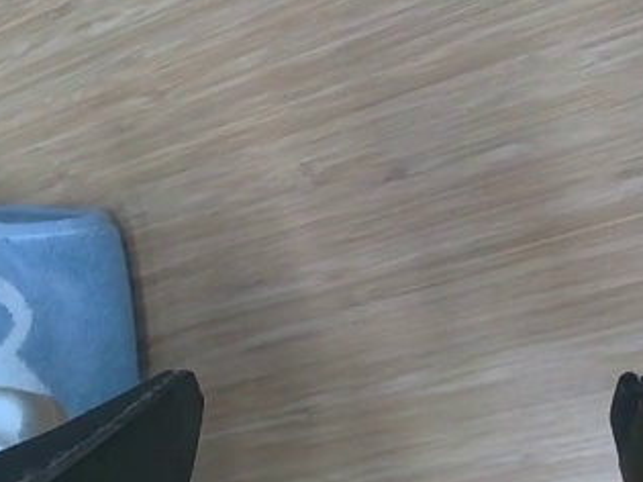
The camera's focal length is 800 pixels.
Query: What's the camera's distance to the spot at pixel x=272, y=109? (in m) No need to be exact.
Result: About 0.31 m
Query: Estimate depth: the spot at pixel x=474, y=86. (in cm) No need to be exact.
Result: About 28 cm
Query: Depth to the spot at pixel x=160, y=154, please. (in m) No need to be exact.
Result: About 0.33 m
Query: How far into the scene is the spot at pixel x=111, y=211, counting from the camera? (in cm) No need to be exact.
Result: About 34 cm
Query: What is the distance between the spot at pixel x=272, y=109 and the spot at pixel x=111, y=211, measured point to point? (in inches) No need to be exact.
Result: About 3 in
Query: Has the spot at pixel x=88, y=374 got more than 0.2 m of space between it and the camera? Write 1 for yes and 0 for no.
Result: 1
